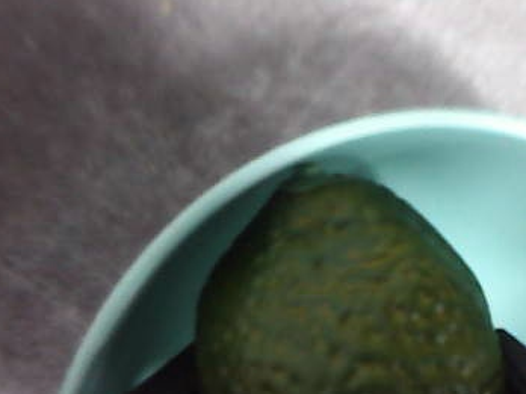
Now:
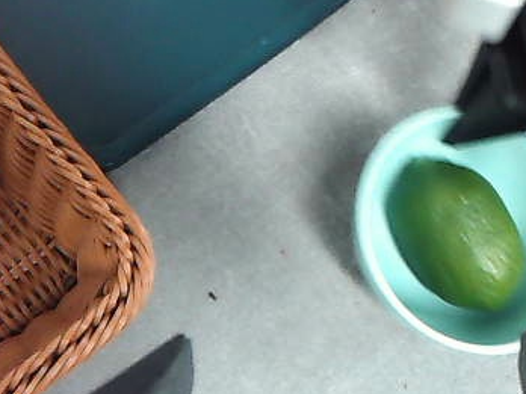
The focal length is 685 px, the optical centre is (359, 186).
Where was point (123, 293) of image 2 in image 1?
out of view
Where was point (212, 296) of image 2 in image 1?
out of view
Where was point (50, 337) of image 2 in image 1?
out of view
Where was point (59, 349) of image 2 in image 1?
out of view
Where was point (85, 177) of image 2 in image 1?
out of view
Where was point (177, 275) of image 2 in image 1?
out of view
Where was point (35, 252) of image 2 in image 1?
out of view
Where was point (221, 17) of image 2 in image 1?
out of view
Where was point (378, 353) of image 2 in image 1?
out of view
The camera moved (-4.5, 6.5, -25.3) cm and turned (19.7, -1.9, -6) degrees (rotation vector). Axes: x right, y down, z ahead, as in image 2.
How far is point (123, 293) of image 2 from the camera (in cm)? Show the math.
In image 1: out of view, so can't triangulate
Depth by eye ≈ 29.1 cm
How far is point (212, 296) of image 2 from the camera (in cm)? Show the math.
In image 1: out of view, so can't triangulate
Depth by eye ≈ 36.0 cm
